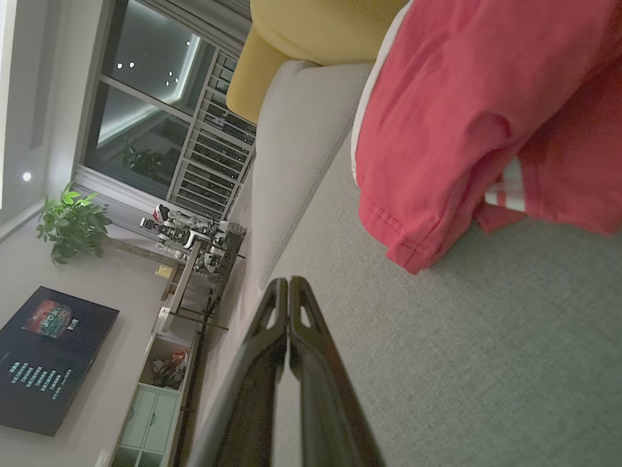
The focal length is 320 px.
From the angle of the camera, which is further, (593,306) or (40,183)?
(40,183)

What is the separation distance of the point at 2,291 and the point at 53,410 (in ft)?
4.19

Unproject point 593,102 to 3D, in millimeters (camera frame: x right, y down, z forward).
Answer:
(107, -49, 129)

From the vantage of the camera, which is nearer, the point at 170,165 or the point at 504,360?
the point at 504,360

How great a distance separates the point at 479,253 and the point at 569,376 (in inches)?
2.74

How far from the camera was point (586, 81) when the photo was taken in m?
0.13

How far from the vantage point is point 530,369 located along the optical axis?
0.14m

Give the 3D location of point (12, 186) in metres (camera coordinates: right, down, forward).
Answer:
(-3.031, -0.492, 2.989)

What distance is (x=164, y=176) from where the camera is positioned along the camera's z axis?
13.988ft

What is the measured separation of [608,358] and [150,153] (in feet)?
15.39

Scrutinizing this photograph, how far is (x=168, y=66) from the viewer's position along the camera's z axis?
3631 mm

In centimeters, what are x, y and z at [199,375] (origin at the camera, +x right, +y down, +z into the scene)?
(-98.6, 125.9, 268.1)

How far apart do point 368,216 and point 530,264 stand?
0.09 metres

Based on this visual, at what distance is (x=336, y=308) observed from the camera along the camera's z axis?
10.86 inches

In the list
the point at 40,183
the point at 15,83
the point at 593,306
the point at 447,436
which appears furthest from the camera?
the point at 40,183

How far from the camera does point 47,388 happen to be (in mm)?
2075

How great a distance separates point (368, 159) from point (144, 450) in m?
2.43

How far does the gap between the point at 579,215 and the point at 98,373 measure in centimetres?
314.5

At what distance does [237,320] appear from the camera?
2.25m

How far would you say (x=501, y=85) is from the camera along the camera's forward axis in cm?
12.6

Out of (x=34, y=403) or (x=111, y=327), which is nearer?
(x=34, y=403)

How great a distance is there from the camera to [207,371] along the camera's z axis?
247.0 centimetres

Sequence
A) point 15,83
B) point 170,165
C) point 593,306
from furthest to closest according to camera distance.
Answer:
point 170,165
point 15,83
point 593,306
